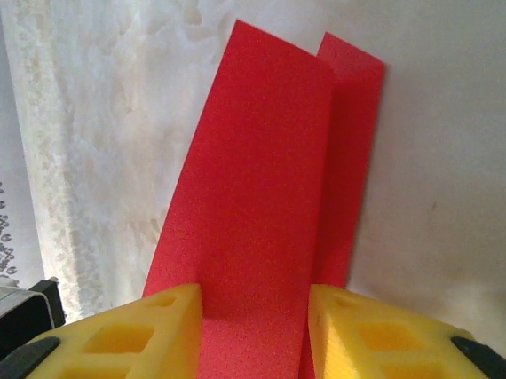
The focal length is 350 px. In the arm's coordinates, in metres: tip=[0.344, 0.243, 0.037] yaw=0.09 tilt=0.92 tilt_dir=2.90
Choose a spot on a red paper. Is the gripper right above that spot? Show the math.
Red paper: at (239, 232)
Going straight down, the gripper lands at: (256, 301)
Error right in the picture ~ -0.003 m
Error up in the picture ~ 0.019 m
Picture right, in the arm's axes = (cos(yaw), sin(yaw)) = (cos(0.09), sin(0.09)) = (0.996, 0.090)
Picture up, in the arm's axes = (-sin(yaw), cos(yaw)) = (-0.090, 0.996)
Move = error right * picture right + error up * picture up = -0.003 * (0.996, 0.090) + 0.019 * (-0.090, 0.996) = (-0.005, 0.019) m
New position = tip + move = (0.344, 0.243) + (-0.005, 0.019) = (0.339, 0.262) m
Distance to move = sqrt((-0.005)**2 + 0.019**2) = 0.01965 m
Lined up (within 0.02 m)? 0.01965 < 0.02, so yes
